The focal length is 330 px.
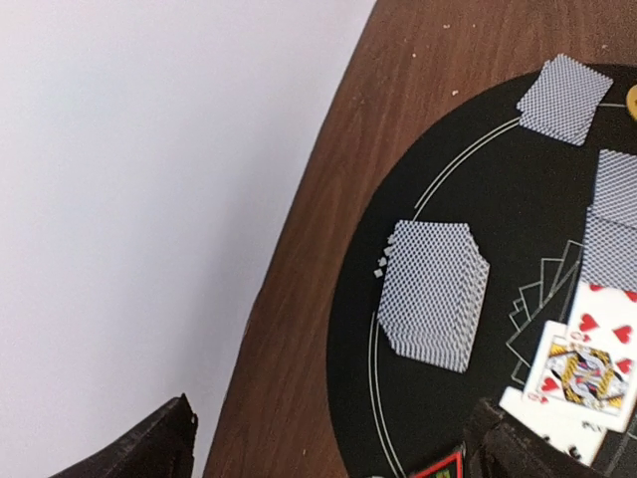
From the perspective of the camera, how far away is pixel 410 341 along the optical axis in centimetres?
26.2

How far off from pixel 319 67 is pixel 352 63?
0.051 meters

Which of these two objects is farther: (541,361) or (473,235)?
(473,235)

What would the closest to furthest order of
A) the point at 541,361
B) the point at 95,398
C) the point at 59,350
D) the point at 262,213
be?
the point at 541,361 → the point at 59,350 → the point at 95,398 → the point at 262,213

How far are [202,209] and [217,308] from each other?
111 mm

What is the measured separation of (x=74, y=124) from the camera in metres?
0.204

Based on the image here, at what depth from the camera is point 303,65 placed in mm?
362

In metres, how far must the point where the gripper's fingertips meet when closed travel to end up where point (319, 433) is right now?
0.231

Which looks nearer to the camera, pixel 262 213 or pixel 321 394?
pixel 321 394

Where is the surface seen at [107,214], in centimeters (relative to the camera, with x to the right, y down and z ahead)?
(-18.8, -3.0, 24.5)

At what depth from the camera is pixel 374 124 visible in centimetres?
34.8

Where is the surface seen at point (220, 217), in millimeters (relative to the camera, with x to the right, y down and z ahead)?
(-110, -33, 333)

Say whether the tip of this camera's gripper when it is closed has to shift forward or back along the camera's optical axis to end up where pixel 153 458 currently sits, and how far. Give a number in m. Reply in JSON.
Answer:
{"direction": "back", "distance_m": 0.026}

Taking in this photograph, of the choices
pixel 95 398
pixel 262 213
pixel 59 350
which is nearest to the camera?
pixel 59 350

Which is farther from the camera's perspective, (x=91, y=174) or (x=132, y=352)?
(x=132, y=352)

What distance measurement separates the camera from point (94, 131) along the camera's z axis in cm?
21.8

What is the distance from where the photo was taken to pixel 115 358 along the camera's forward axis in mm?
271

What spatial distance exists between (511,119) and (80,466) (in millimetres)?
343

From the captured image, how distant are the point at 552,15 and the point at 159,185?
1.458ft

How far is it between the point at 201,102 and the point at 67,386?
0.303m

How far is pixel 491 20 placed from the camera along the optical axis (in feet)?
0.954

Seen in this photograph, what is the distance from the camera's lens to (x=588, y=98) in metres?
0.211

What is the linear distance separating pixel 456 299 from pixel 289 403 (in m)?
0.197

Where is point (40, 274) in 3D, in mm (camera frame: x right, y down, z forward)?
(-237, 21, 206)

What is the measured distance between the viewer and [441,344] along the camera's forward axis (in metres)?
0.245

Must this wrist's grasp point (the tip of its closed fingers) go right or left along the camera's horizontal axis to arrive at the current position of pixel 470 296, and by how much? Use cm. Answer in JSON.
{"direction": "right", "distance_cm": 11.0}

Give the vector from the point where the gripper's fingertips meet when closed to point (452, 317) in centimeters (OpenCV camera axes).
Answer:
(9.6, 0.0, 15.3)
